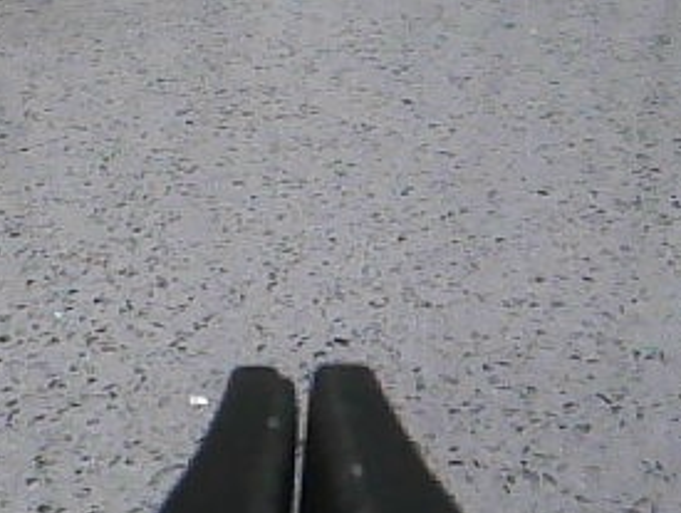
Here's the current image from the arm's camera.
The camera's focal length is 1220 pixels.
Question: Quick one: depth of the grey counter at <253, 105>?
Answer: 14.4 inches

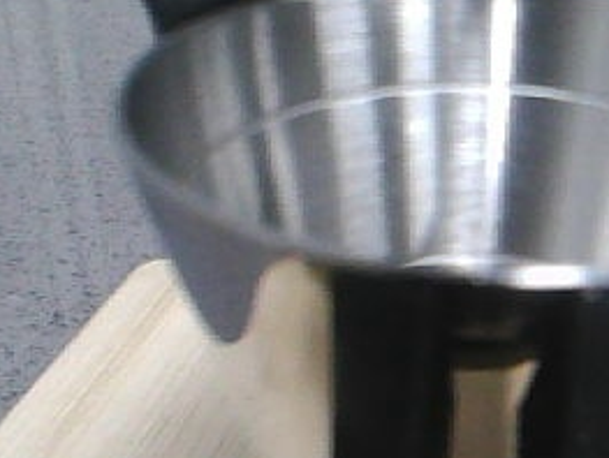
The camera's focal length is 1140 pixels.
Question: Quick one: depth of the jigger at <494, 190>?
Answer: 3.9 inches

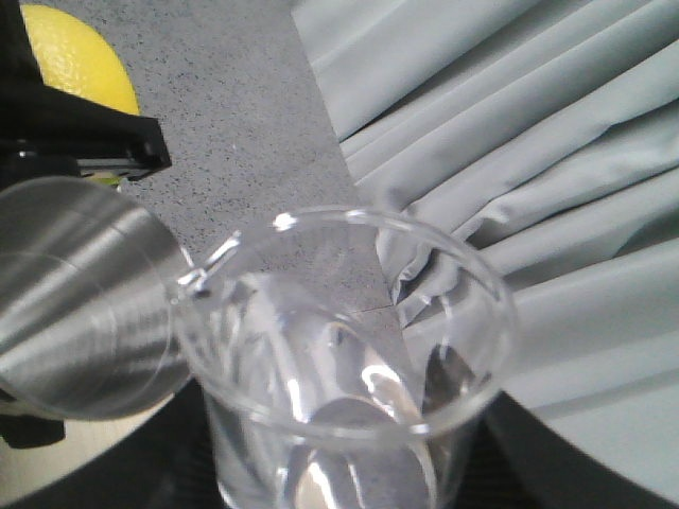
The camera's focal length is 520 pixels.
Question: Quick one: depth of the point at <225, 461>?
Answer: 3.8 inches

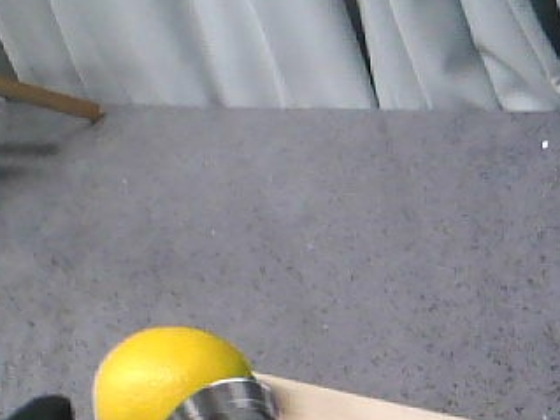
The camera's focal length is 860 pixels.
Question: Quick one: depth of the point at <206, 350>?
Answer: 17.3 inches

